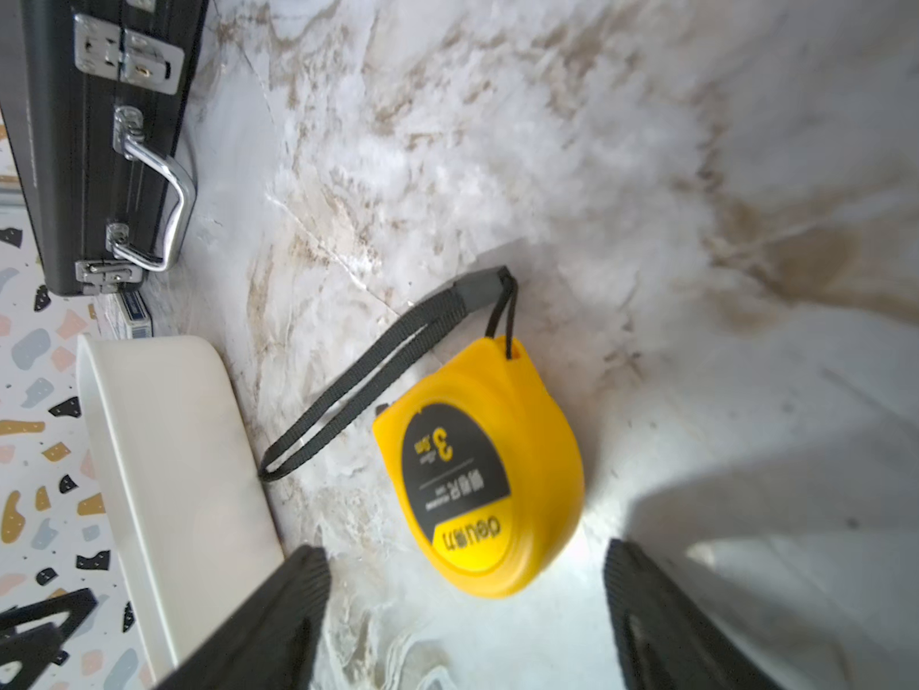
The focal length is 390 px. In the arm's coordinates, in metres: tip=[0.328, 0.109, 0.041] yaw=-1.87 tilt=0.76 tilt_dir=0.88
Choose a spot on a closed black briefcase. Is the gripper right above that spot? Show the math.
Closed black briefcase: at (92, 149)
Spot straight below the gripper: (470, 563)
Error right in the picture ≈ -0.273 m
Error up in the picture ≈ 0.125 m
Picture right, in the arm's axes = (cos(yaw), sin(yaw)) = (cos(-1.87), sin(-1.87)) = (-0.295, -0.956)
Picture up, in the arm's axes = (-sin(yaw), cos(yaw)) = (0.956, -0.295)
Move = error right × picture right + error up × picture up = -0.273 × (-0.295, -0.956) + 0.125 × (0.956, -0.295) = (0.200, 0.224) m
New position = tip + move = (0.328, 0.109) + (0.200, 0.224) = (0.528, 0.333) m
Length of the move = √(0.200² + 0.224²) = 0.300 m
Lined up (within 0.02 m)? 0.300 ≥ 0.02, so no
